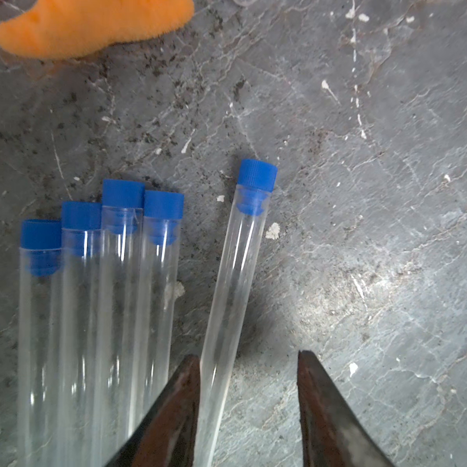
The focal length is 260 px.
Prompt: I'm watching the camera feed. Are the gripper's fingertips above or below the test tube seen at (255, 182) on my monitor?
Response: In the photo, the gripper's fingertips are below the test tube seen at (255, 182).

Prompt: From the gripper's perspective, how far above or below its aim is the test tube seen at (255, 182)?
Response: A correction of 2.1 in up.

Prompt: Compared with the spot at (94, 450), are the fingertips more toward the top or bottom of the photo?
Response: The fingertips are nearer the top of the photo than the spot at (94, 450).

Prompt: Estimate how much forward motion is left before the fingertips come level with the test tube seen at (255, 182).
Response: About 1.6 in.

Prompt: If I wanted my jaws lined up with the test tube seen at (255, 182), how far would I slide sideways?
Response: That's 0.1 in right.

